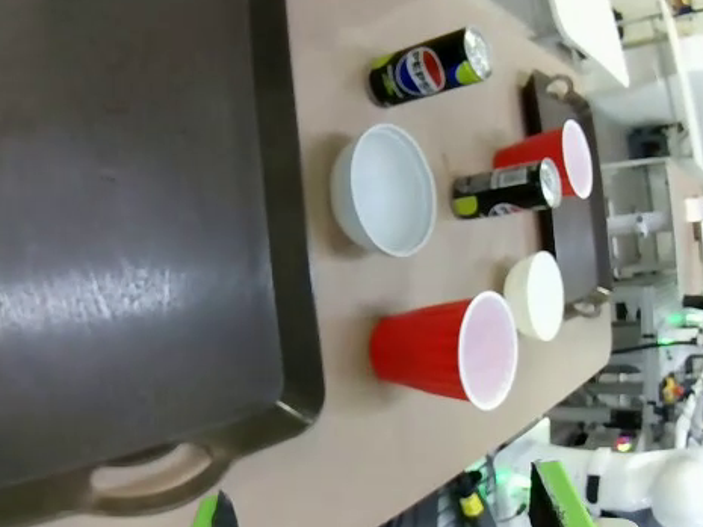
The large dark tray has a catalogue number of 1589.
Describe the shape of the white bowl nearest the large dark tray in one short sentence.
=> The bowl is round and deep, with a circular rim.
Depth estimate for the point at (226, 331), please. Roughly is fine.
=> about 38 centimetres
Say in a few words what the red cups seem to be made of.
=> Thin plastic
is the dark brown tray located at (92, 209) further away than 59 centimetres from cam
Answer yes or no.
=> no
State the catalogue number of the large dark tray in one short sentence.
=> The large dark tray's catalogue number is 1589.
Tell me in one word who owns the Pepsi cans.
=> Unknown
